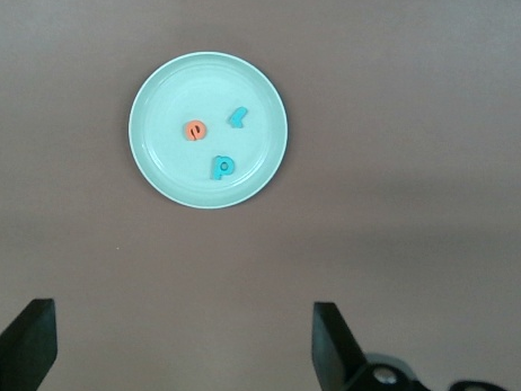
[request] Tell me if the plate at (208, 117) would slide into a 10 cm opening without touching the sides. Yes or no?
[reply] no
